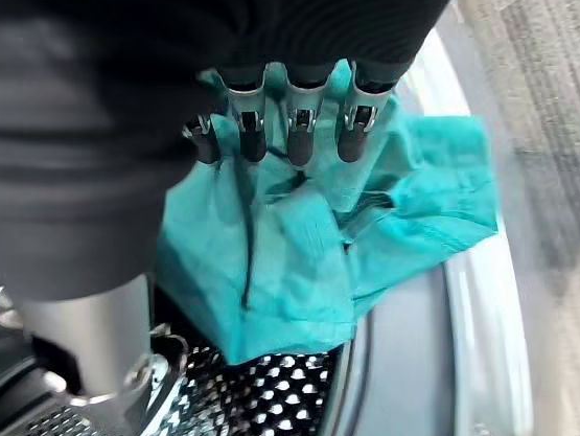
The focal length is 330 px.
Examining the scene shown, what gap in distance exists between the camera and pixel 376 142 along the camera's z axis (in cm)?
17.7

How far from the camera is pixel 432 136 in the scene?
0.186m

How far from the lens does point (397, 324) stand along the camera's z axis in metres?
0.182

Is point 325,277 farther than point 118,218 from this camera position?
Yes

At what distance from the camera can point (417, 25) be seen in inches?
2.97

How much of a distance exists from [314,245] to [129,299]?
11.2cm

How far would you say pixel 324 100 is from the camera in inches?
6.37

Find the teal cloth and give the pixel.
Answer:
(301, 243)

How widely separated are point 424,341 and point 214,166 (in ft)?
0.474

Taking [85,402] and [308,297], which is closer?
[85,402]

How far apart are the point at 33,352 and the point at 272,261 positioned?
11.0 cm

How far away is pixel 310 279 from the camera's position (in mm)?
167

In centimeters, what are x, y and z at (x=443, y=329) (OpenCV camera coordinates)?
(8.3, 6.1, 18.0)

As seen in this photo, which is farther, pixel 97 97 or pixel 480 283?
pixel 480 283

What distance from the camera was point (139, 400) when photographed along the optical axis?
0.088 metres

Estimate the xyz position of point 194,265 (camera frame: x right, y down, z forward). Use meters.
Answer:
(-0.048, 0.024, 0.162)

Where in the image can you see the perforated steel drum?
(250, 409)

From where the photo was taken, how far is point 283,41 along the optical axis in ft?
0.233
